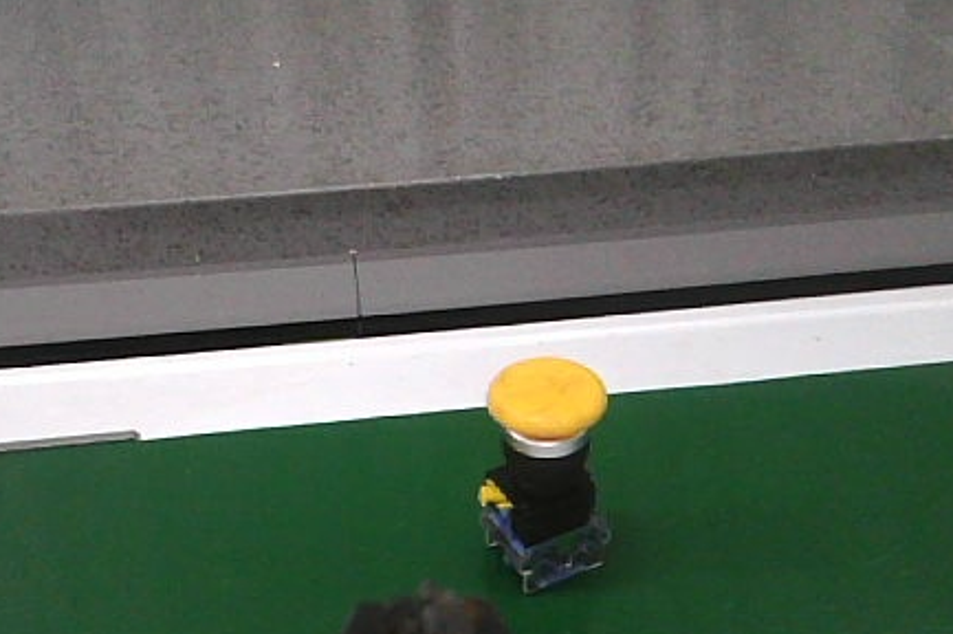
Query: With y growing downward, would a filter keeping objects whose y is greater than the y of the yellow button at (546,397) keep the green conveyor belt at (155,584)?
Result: yes
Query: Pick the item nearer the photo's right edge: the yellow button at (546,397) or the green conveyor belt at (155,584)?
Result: the yellow button
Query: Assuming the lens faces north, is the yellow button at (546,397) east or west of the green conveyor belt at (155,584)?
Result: east
